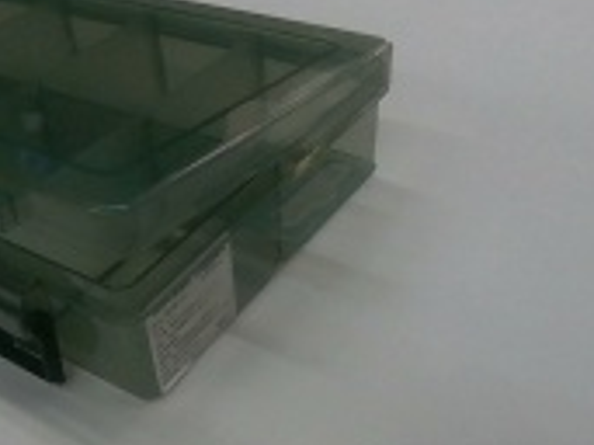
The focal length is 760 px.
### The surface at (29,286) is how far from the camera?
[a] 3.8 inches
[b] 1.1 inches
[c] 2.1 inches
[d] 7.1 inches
d

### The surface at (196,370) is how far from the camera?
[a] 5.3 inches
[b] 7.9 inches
b

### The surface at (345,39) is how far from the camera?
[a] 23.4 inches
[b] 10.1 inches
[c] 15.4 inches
b

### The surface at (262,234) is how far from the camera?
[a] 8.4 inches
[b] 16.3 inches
a

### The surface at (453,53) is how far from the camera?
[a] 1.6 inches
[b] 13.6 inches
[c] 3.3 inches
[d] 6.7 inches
b

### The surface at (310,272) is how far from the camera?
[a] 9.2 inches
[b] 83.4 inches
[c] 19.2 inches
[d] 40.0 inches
a

